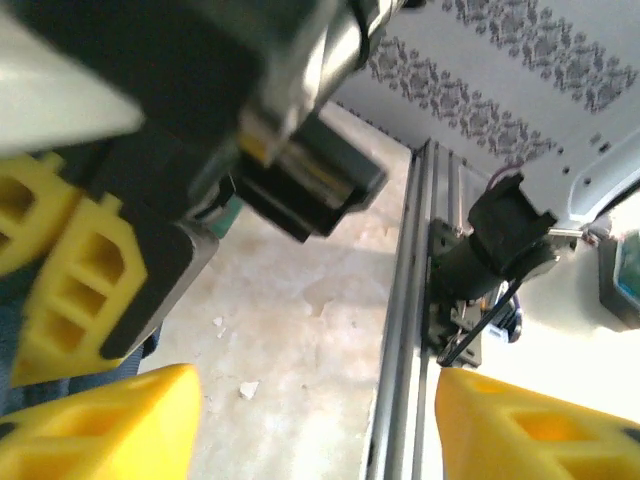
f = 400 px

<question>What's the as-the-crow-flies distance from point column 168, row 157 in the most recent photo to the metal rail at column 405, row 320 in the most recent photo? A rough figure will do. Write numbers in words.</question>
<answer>fourteen inches</answer>
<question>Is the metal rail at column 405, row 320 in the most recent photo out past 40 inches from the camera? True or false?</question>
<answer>false</answer>
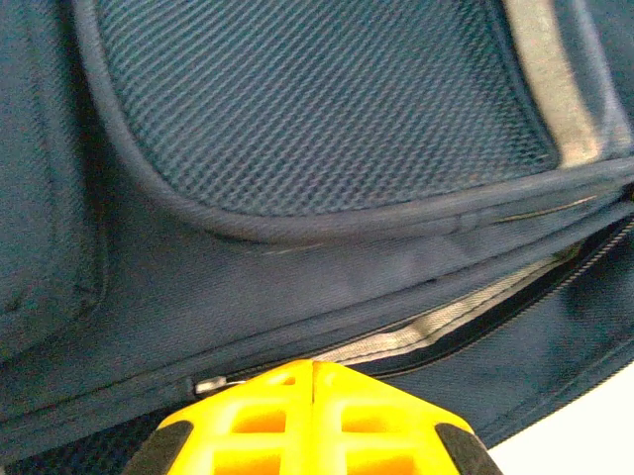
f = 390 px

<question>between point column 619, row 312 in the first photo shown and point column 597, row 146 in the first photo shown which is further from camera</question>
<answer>point column 619, row 312 in the first photo shown</answer>
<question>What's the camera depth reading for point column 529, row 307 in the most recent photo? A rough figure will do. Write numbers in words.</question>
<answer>five inches</answer>
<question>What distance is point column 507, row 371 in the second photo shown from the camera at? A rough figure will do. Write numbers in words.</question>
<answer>five inches</answer>
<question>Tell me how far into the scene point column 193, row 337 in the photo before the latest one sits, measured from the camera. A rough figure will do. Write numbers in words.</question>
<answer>twelve inches</answer>
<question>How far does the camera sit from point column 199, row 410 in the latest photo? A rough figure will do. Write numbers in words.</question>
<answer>three inches</answer>
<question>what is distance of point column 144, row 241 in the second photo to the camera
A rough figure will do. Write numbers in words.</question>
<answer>four inches</answer>
